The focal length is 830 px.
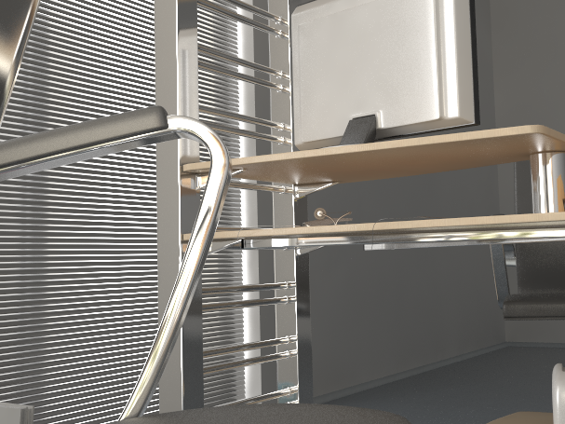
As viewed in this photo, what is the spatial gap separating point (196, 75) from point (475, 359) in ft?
12.8

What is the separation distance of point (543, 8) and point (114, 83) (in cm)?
407

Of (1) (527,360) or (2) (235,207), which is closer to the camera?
(2) (235,207)

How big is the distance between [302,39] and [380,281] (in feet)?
8.77

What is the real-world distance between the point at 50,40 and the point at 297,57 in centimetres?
115

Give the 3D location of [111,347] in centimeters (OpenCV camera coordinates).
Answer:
(-60, 47, 296)

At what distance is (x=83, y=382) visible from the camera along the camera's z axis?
9.35 ft

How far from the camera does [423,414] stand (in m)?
3.51

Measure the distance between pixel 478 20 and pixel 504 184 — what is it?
125 cm

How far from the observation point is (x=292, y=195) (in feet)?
7.53

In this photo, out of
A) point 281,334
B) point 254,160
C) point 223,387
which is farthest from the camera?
point 223,387

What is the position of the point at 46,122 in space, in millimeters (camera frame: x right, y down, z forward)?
(-780, -296, 2782)

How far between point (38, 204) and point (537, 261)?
1.65 meters

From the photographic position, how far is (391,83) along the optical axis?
179 centimetres

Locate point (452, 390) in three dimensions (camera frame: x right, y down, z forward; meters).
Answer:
(0.85, 0.89, 4.10)

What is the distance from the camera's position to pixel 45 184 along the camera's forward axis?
276 cm

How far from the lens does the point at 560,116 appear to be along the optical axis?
5925 mm

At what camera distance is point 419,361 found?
4.85m

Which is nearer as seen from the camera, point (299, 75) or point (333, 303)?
point (299, 75)

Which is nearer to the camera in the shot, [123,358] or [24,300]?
[24,300]

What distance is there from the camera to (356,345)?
13.9 feet

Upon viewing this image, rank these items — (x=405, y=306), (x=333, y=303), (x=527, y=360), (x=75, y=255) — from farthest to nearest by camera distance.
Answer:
1. (x=527, y=360)
2. (x=405, y=306)
3. (x=333, y=303)
4. (x=75, y=255)

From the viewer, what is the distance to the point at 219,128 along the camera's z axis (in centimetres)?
208
